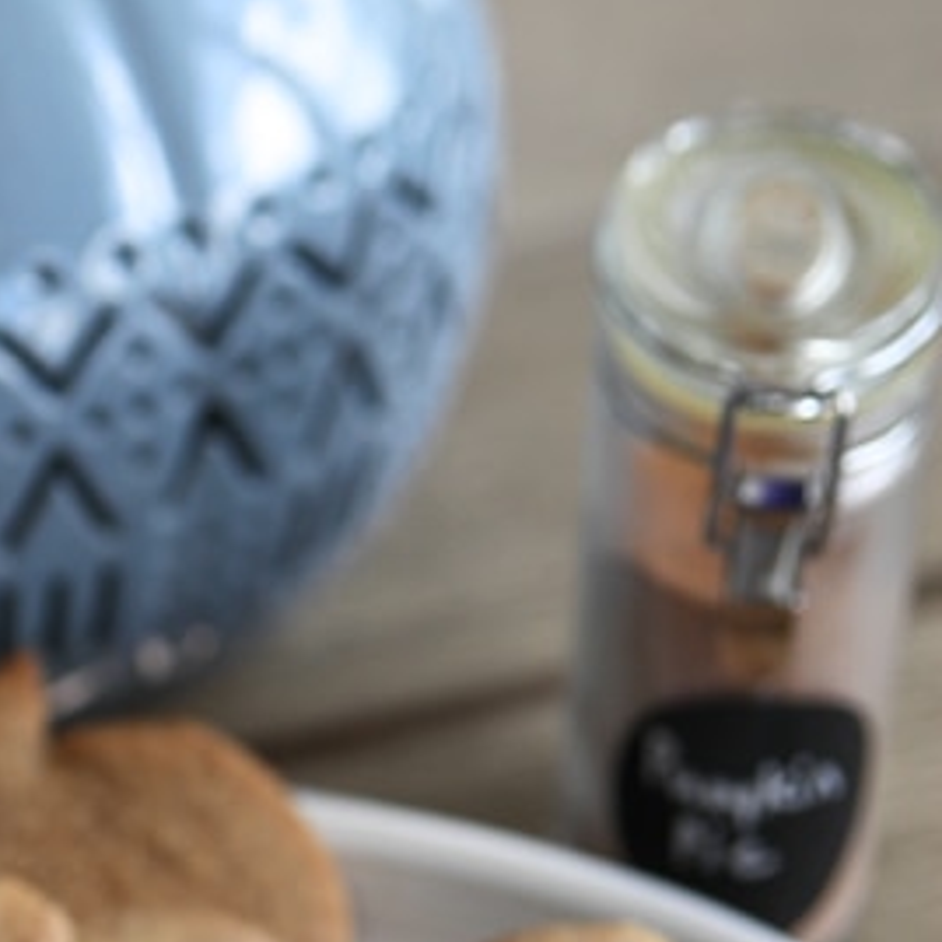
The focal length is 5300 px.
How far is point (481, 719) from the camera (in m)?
0.762
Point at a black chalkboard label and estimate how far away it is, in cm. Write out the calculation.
Location: (744, 796)
Edges: (618, 789), (859, 803)
Size in the image = √((859 - 618)² + (803 - 789)²) = 241 px
Actual size ≈ 3.1 cm
Depth = focal length · actual size / size in the image = 5300 · 3.1 / 241 = 68.2 cm
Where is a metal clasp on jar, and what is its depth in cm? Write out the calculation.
Location: (775, 488)
Edges: (754, 604), (789, 393)
Size in the image = √((789 - 754)² + (604 - 393)²) = 214 px
Actual size ≈ 2.7 cm
Depth = focal length · actual size / size in the image = 5300 · 2.7 / 214 = 66.9 cm
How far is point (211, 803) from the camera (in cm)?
68.6
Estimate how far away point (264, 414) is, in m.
0.711
